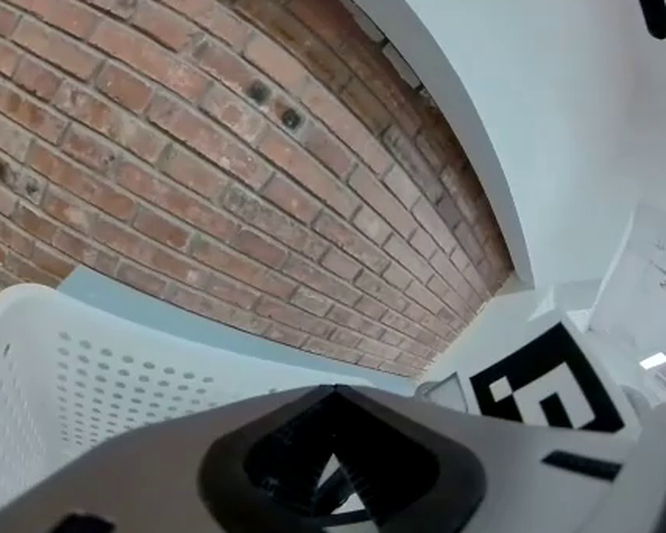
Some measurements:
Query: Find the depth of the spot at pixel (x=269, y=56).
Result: 312mm
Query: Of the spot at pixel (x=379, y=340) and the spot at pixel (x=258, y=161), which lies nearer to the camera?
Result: the spot at pixel (x=258, y=161)
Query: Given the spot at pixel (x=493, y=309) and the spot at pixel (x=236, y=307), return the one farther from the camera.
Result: the spot at pixel (x=493, y=309)
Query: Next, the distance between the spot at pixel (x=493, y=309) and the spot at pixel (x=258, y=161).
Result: 1090mm
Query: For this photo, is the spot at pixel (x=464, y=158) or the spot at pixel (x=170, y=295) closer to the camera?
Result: the spot at pixel (x=170, y=295)
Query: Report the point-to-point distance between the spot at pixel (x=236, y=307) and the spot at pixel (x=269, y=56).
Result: 497mm
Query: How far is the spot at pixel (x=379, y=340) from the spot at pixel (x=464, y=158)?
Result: 610mm
